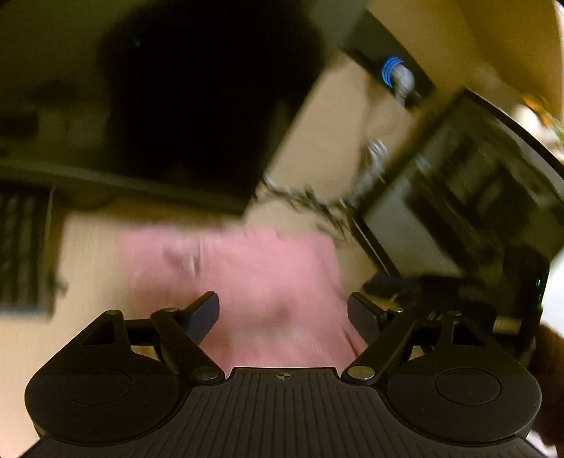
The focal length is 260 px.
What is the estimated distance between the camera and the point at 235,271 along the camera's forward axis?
0.29 meters

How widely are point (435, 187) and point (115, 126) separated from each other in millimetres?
517

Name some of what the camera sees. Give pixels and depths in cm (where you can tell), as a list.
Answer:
- pink ribbed sweater (253, 282): 29.1 cm
- black keyboard (20, 253)
- dark monitor (469, 197): 39.0 cm

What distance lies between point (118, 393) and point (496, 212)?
0.51 m

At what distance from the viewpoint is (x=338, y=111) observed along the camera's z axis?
1.470 feet

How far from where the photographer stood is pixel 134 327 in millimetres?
80

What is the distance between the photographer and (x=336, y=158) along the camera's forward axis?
528mm

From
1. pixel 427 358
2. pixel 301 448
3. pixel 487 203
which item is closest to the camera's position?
pixel 301 448

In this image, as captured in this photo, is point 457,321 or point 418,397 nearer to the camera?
point 418,397

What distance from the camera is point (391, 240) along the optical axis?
517mm

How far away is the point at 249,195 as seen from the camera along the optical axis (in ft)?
0.84

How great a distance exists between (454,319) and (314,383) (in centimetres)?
6.1

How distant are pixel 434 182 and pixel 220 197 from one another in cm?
42.2

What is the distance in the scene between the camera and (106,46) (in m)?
0.11

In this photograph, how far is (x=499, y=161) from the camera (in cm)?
33.5

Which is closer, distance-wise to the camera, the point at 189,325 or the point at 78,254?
the point at 189,325

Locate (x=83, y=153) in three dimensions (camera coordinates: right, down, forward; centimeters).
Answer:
(-16.0, -6.8, 15.7)

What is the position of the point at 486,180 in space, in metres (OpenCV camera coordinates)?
(0.365, -0.104, 0.359)
